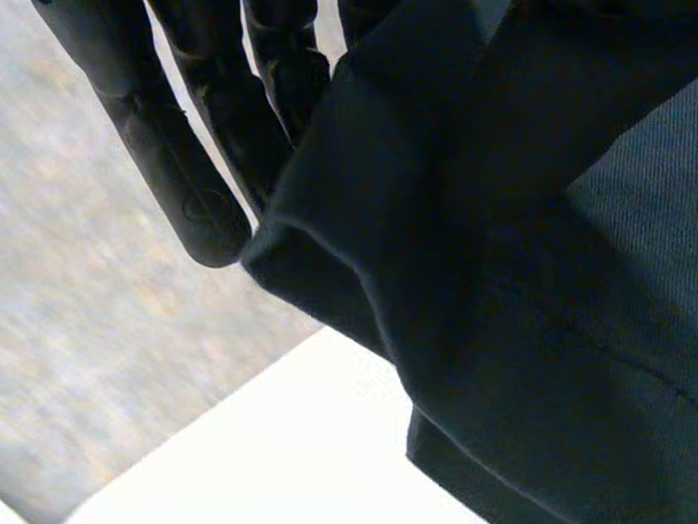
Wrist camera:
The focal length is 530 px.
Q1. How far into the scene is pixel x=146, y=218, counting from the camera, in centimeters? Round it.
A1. 57 centimeters

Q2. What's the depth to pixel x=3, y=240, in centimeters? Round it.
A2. 53 centimeters

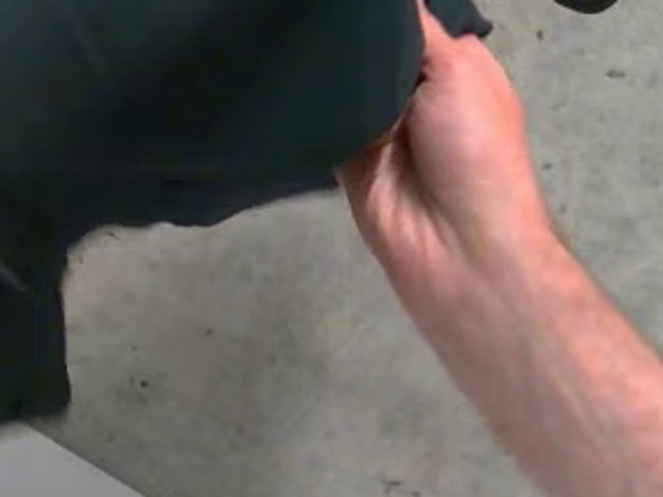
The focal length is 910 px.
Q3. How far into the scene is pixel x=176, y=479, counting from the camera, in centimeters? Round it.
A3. 71 centimeters

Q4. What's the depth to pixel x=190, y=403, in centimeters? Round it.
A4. 70 centimeters

